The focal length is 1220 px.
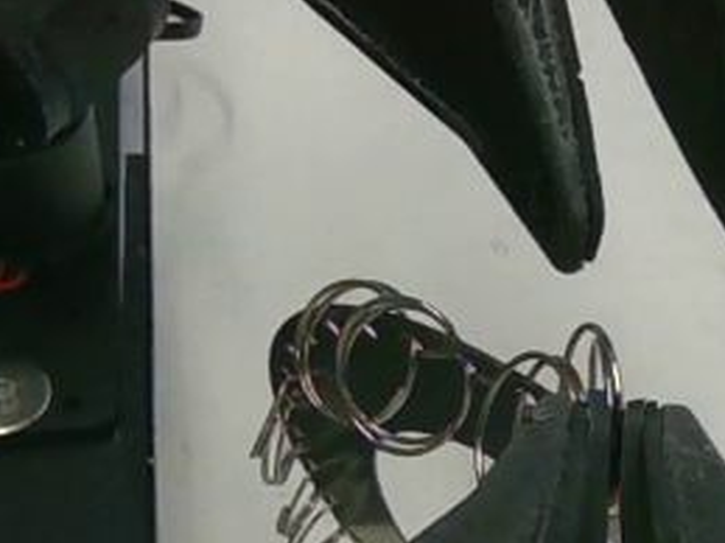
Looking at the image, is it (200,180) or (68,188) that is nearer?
(68,188)

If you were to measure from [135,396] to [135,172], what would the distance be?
110 millimetres

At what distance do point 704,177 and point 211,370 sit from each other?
1.085ft

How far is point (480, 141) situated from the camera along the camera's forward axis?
6.44 inches

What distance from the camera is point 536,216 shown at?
0.151 m

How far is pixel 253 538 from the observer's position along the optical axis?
428mm

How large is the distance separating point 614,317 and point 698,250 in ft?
0.191

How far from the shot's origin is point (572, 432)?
128 mm

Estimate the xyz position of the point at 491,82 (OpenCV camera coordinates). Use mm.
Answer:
(17, -24, 155)

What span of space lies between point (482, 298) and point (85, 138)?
16.0 cm

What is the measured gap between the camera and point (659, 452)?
0.114m

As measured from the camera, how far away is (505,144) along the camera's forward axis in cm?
15.5

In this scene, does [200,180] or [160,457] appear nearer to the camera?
[160,457]

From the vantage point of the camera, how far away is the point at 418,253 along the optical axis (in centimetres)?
51.1

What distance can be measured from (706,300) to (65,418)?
0.253 meters

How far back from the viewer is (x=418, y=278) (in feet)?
1.649

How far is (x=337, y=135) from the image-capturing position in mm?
550

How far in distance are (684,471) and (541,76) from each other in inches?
2.09

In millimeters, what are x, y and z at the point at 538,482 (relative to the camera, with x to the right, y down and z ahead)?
(16, 19, 110)

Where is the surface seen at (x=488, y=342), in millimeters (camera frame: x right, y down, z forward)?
(51, 28, 486)
